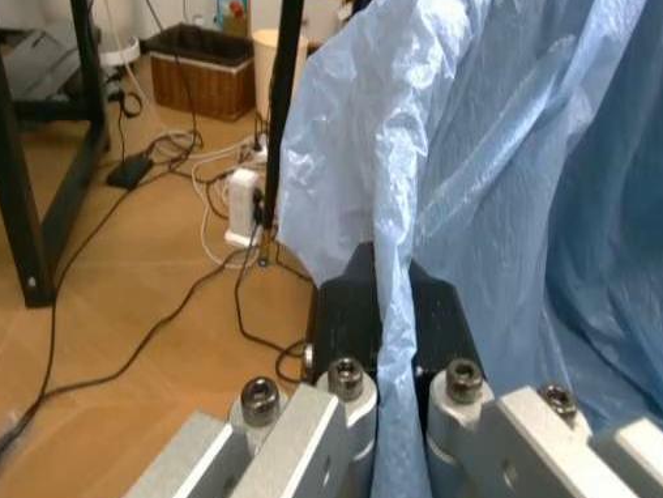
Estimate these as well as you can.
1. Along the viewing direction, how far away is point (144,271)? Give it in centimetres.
113.9 centimetres.
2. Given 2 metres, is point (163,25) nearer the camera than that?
No.
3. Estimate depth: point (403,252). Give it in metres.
I'd say 0.098 metres.
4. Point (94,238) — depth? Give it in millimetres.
1213 millimetres.
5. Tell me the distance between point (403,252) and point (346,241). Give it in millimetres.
38 millimetres
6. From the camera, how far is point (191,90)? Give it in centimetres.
I'd estimate 186.3 centimetres.
